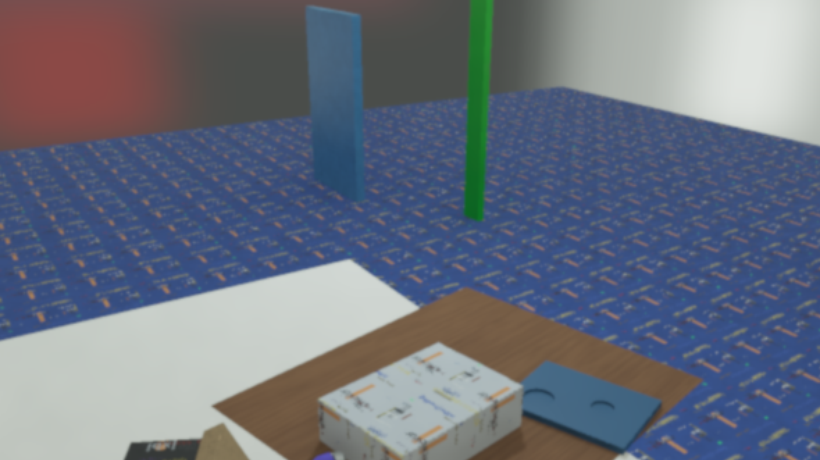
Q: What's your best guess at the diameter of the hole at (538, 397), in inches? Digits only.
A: 1.6
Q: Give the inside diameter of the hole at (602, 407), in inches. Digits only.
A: 1.1
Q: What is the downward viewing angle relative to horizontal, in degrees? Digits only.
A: 21
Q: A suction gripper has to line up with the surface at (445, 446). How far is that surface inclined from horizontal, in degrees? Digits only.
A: 90
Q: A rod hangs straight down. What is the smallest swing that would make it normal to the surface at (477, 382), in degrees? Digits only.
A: 0
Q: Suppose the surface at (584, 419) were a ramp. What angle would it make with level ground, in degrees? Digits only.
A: 0
